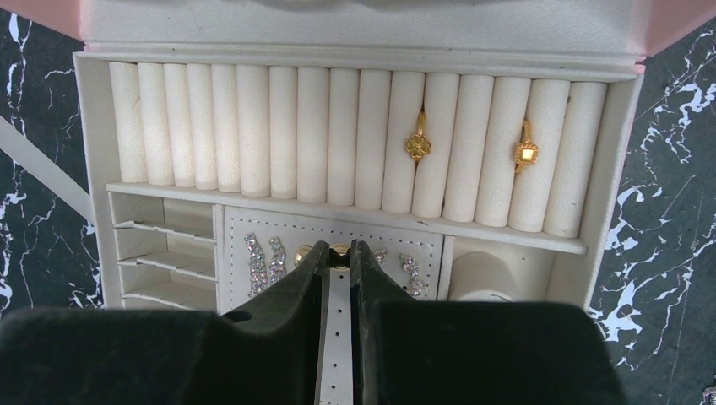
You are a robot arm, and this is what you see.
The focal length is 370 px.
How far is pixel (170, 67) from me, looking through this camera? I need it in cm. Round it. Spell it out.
Seventeen centimetres
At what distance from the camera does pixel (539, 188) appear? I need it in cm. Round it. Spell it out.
Fourteen centimetres
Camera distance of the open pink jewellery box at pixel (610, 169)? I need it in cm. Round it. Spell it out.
Thirteen centimetres
